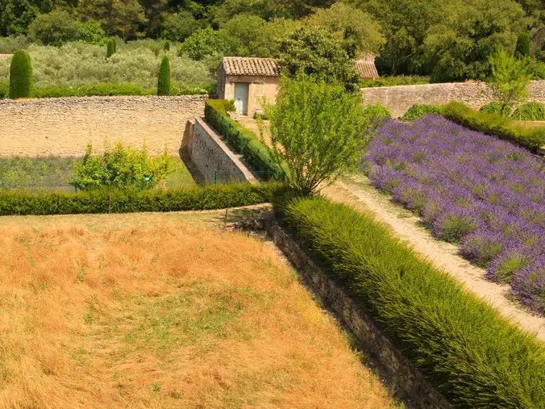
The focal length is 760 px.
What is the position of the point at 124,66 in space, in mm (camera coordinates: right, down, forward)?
(-8319, -7714, 42536)

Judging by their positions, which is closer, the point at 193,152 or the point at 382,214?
the point at 382,214

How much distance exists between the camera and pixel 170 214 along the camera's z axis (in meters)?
21.4

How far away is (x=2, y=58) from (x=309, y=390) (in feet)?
128

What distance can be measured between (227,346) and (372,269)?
2.98m

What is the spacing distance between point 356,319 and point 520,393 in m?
5.03

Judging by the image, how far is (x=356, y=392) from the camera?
12.1 metres

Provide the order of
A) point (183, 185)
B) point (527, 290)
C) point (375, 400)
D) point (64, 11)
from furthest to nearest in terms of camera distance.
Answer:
1. point (64, 11)
2. point (183, 185)
3. point (527, 290)
4. point (375, 400)

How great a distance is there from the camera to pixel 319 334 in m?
14.2

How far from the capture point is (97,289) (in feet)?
51.2

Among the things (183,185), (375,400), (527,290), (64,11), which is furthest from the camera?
(64,11)

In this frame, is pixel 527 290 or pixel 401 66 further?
pixel 401 66

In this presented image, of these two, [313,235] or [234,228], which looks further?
[234,228]

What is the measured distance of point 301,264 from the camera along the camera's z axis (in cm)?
1783

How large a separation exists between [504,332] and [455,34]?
111 feet

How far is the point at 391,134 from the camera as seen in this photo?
29606 millimetres

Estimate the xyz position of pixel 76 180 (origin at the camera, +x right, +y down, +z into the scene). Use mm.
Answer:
(-5954, -731, 22898)

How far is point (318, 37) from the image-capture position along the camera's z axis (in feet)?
107

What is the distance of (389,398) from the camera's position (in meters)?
12.0

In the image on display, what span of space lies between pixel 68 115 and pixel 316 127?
51.2 ft

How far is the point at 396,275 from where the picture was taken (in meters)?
13.6

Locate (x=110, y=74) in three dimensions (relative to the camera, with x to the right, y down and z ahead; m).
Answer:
(-9.00, -7.16, 41.86)

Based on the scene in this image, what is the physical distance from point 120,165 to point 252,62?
1219 cm
